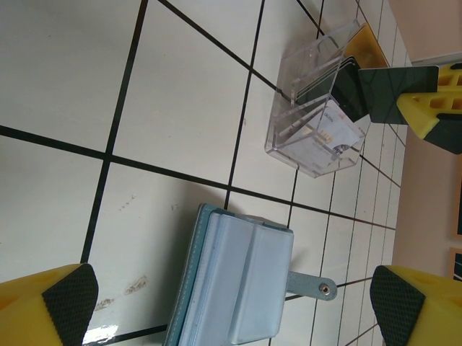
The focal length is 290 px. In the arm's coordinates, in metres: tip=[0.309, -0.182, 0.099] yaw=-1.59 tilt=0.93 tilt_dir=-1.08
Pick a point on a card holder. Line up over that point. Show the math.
Card holder: pixel (238, 281)
Going straight down, the gripper lands at: (105, 231)
Error right in the image ≈ 0.093 m
Error up in the image ≈ -0.053 m
Image right, in the arm's axes = (cos(yaw), sin(yaw)) = (cos(-1.59), sin(-1.59)) = (-0.019, -1.000)
Image up, in the arm's axes = (-sin(yaw), cos(yaw)) = (1.000, -0.019)
Move = error right × image right + error up × image up = 0.093 × (-0.019, -1.000) + (-0.053) × (1.000, -0.019) = (-0.055, -0.092) m
New position = tip + move = (0.309, -0.182) + (-0.055, -0.092) = (0.254, -0.274) m
Distance to move = √((-0.055)² + (-0.092)²) = 0.107 m
Lined up already (within 0.02 m)? 0.107 ≥ 0.02, so no
